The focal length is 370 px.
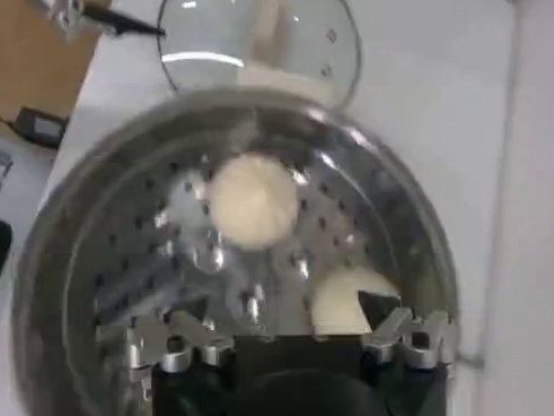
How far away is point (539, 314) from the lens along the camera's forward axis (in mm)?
440

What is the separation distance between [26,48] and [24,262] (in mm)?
1268

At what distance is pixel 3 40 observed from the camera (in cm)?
115.2

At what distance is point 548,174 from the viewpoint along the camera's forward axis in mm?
482

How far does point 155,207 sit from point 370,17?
444 millimetres

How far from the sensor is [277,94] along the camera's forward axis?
26.9 cm

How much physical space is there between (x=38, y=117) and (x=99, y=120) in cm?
80.9

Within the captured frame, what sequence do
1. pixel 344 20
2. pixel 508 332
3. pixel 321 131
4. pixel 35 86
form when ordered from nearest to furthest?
pixel 321 131 → pixel 508 332 → pixel 344 20 → pixel 35 86

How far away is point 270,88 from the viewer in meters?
0.273

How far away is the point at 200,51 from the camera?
1.629ft

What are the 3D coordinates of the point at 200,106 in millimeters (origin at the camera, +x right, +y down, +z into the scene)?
(-54, -70, 256)

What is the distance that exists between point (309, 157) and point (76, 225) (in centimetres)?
20.1

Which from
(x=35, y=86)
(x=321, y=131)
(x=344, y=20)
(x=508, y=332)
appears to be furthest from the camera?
(x=35, y=86)

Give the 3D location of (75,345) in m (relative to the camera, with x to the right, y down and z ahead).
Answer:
(-0.151, 0.102, 0.267)

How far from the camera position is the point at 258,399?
10.3cm

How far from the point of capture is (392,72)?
21.39 inches

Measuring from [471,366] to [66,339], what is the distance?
18.88 inches

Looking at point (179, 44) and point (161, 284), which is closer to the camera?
point (161, 284)

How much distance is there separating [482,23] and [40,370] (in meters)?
0.719

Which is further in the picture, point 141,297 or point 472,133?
point 472,133

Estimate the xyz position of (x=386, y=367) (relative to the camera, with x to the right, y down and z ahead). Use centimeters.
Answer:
(3.7, 5.4, 12.3)

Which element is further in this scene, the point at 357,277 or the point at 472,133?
the point at 472,133

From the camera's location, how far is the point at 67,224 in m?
0.254
